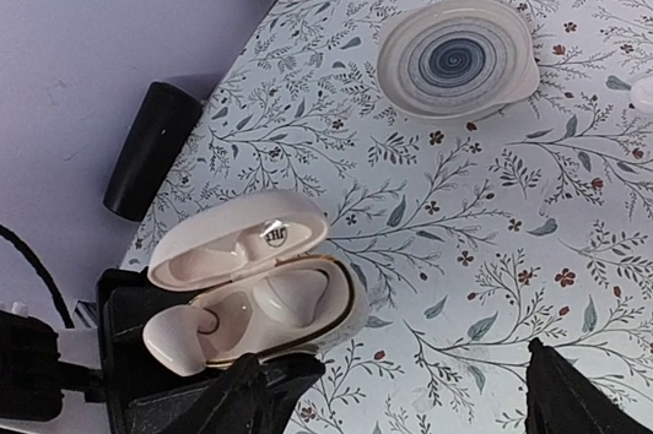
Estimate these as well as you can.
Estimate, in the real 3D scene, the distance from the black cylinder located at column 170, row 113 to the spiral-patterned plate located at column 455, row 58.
roughly 42 cm

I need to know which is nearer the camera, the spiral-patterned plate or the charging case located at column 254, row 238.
It's the charging case.

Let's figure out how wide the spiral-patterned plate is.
Maybe 18 cm.

